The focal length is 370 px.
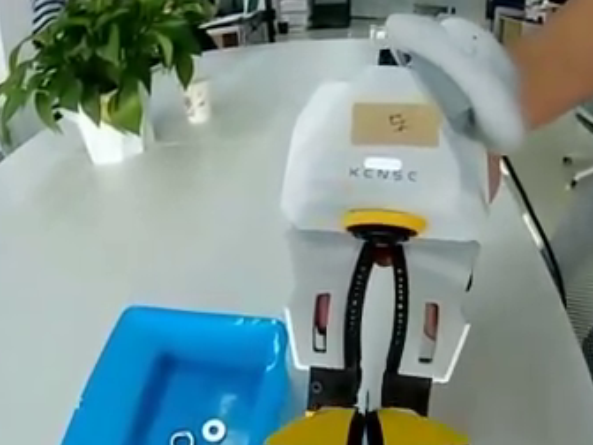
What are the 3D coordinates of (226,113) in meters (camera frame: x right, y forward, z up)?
(-0.148, 0.739, 0.222)

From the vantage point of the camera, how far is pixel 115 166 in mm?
591

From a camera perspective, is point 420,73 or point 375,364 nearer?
point 420,73

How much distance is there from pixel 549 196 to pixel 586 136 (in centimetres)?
131.2

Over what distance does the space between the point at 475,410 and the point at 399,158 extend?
0.631 ft

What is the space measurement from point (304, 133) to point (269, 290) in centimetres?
22.0

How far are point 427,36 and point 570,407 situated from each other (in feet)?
0.81

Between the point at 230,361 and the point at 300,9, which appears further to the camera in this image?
the point at 300,9

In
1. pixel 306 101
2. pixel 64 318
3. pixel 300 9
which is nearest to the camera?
pixel 64 318

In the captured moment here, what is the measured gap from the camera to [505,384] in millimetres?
208

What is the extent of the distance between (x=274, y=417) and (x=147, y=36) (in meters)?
0.54

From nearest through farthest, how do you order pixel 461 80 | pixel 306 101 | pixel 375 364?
pixel 461 80 → pixel 375 364 → pixel 306 101

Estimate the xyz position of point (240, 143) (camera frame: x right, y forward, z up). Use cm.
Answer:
(-9.2, 59.0, 12.6)

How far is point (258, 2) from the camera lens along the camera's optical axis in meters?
1.68

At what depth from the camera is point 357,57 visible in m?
1.14

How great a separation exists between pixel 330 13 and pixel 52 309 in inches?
243.32

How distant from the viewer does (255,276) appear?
33.3cm

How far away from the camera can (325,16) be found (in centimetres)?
542.2

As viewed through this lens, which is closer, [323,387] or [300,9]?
[323,387]

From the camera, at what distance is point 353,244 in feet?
0.53

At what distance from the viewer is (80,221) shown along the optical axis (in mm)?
457

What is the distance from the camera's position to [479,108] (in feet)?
0.33

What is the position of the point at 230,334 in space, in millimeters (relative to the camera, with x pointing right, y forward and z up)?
(-44, 229, -70)
